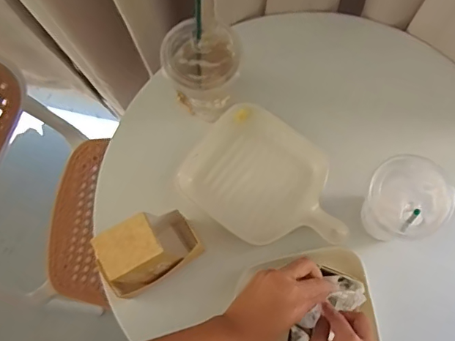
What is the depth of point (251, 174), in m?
0.596
